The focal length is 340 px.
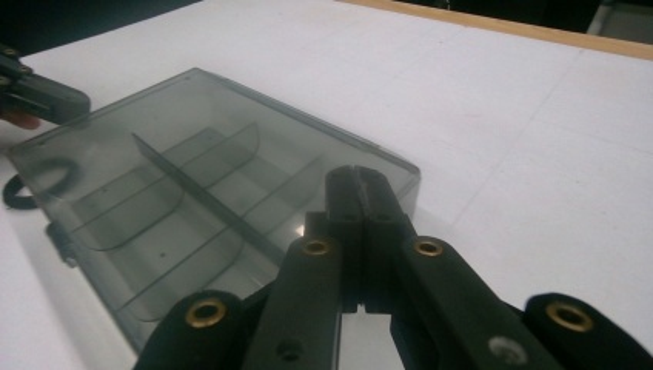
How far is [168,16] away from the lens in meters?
0.484

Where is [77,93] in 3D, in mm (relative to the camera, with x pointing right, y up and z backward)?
(-171, 63, -229)

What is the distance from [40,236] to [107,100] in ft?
0.528

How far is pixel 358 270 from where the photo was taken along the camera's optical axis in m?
0.080

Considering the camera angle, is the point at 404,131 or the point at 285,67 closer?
the point at 404,131

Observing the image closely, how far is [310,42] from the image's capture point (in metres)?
0.381

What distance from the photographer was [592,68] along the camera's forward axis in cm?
30.2

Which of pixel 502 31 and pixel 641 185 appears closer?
pixel 641 185

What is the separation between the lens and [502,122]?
9.81 inches

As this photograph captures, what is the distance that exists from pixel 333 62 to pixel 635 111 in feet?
0.827

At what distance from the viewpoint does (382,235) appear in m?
0.078

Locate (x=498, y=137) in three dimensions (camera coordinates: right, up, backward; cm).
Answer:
(12.2, 3.3, -23.5)

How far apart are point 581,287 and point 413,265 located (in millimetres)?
136

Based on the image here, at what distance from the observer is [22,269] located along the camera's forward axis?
178 millimetres

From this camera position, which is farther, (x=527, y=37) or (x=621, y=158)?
(x=527, y=37)

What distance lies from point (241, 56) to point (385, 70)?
15.9cm

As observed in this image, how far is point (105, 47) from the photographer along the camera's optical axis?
0.410 m
